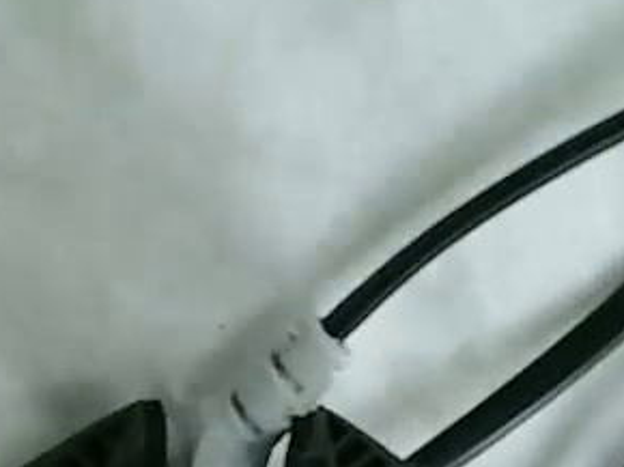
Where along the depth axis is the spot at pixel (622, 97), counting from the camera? 114 millimeters from the camera.
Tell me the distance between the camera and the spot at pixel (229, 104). Its depth is about 109 millimeters.
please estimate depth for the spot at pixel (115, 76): Close to 106 millimeters.
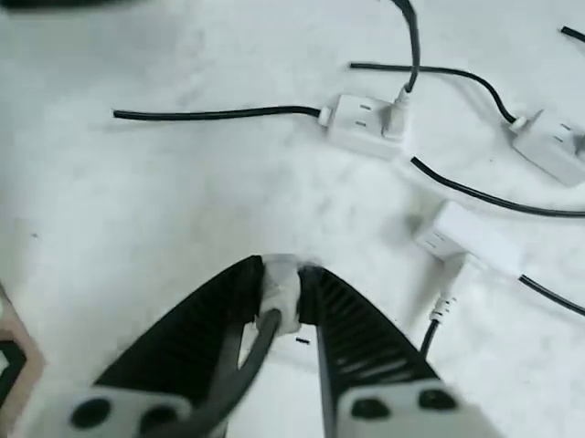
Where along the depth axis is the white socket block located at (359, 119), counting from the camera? 253 millimeters from the camera.
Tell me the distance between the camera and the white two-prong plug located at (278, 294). Its depth is about 122 millimeters.
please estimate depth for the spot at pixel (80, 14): Close to 283 millimeters.
